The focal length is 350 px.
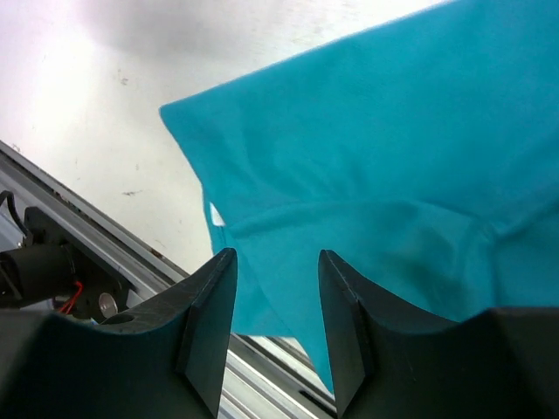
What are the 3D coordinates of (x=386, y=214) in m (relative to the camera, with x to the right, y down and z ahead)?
(0.063, 0.003, 0.201)

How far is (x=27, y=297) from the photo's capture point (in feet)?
1.135

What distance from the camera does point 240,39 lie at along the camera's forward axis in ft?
0.822

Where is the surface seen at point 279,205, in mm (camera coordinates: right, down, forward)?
(1, -2, 233)

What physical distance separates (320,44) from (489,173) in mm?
128

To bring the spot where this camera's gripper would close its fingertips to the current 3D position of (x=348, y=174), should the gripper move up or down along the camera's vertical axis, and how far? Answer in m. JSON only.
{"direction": "up", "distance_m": 0.040}

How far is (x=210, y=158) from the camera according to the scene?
0.245 metres

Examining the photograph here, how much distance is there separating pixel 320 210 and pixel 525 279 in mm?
114

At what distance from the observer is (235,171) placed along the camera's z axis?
0.784 ft

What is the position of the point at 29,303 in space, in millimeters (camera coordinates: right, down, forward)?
(-258, 99, 353)

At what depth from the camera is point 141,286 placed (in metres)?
0.342

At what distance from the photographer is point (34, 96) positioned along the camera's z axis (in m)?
0.407

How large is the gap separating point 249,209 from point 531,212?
163mm

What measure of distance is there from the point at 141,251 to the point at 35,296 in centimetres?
12.9

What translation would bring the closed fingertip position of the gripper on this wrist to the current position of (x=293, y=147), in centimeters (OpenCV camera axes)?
(1.3, -5.8, 7.2)

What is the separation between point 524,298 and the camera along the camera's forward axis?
170 mm

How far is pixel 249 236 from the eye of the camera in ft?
0.833

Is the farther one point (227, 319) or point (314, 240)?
point (314, 240)

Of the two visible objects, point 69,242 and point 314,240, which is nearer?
point 314,240

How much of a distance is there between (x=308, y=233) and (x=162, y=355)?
172 millimetres

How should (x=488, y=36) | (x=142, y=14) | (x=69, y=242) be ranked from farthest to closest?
1. (x=69, y=242)
2. (x=142, y=14)
3. (x=488, y=36)

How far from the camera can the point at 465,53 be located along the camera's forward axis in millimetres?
173

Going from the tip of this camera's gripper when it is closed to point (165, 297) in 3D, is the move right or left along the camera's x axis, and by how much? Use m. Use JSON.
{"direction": "left", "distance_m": 0.027}

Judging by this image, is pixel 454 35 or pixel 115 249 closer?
pixel 454 35

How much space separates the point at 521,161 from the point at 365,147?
0.256 feet

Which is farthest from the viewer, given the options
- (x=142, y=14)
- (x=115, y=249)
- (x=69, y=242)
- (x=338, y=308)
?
(x=69, y=242)

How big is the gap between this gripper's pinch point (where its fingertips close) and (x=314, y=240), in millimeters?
82
